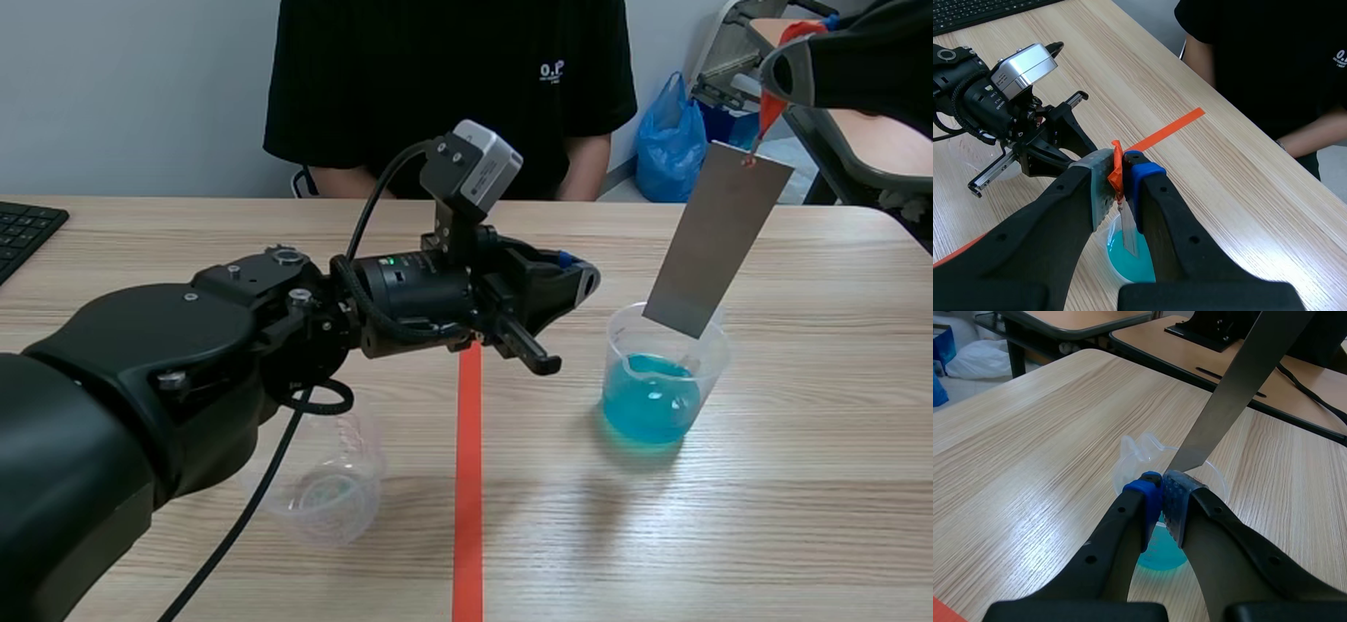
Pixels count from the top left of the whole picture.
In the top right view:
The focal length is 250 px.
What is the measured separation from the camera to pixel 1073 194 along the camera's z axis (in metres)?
0.086

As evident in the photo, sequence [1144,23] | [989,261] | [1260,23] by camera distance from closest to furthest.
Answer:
[989,261]
[1260,23]
[1144,23]

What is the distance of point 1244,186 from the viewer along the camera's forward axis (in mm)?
441

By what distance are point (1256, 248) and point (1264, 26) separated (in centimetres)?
41.6

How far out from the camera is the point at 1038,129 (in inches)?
9.96

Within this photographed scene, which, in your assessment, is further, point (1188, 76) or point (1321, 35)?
point (1188, 76)

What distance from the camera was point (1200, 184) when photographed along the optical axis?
1.441 feet

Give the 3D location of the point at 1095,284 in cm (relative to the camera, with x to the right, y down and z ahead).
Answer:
(-6.8, 18.3, 35.3)

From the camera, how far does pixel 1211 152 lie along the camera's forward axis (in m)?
0.471

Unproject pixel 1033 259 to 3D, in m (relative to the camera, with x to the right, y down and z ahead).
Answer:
(-0.029, 0.028, 0.067)

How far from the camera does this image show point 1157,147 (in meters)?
0.471

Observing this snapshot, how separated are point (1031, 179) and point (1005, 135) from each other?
0.633 feet

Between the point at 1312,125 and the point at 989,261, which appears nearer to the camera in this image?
the point at 989,261

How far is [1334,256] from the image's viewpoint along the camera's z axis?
1.284ft

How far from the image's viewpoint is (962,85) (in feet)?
0.822

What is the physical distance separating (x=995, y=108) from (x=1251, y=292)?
26.7 cm

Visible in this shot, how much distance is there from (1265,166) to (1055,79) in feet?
1.503
